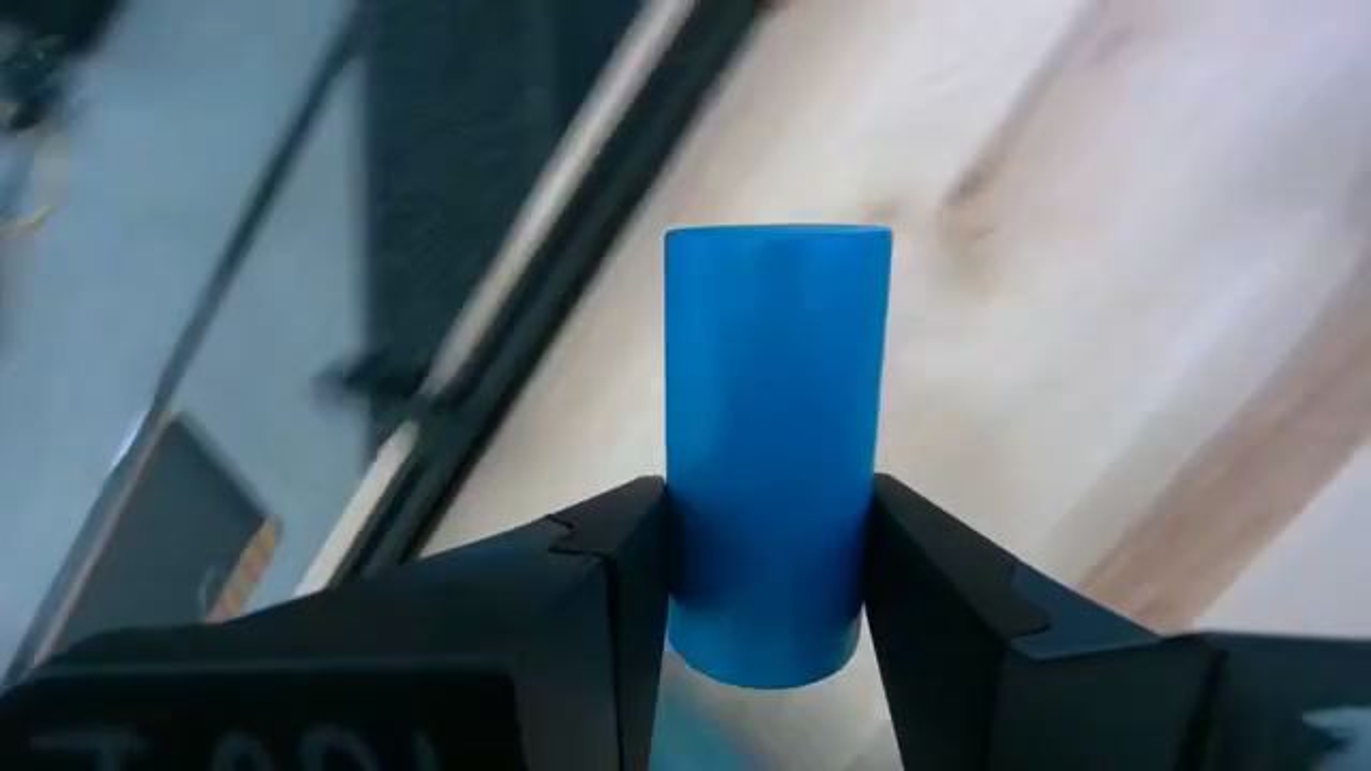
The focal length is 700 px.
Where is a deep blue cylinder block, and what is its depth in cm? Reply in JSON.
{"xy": [776, 440], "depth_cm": 8.6}
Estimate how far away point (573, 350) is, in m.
0.276
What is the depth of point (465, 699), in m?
0.037
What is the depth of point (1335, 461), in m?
0.184
